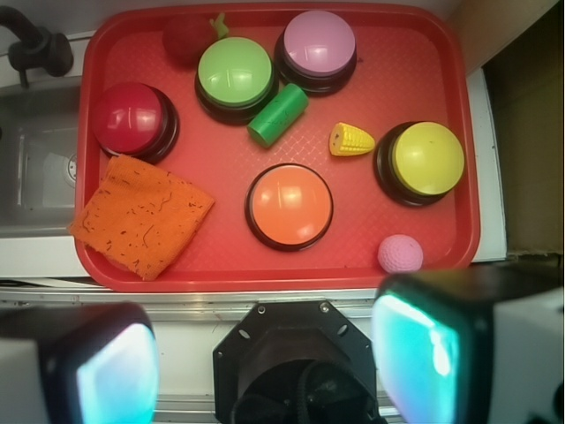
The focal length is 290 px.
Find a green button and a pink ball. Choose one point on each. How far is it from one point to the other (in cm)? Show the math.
Green button: pixel (236, 74), depth ≈ 27.3 cm
Pink ball: pixel (401, 253), depth ≈ 26.2 cm
Gap across the image ≈ 22.7 cm
Depth gap = 27.3 - 26.2 = 1.1 cm
Total distance = √(gap across the image² + depth gap²) = √(22.7² + 1.1²) = 22.7 cm
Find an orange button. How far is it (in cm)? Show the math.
Location: (290, 203)
Opposite edges: (247, 200), (332, 214)
Size in the image = √((332 - 247)² + (214 - 200)²) = 86 px
True size ≈ 8.0 cm
Distance from the camera = focal length × true size / size in the image = 290 × 8.0 / 86 = 27.0 cm
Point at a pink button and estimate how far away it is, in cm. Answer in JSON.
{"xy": [318, 43], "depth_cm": 27.7}
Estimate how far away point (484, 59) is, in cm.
27.4
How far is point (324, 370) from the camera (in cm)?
19.5
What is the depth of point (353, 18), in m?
0.310
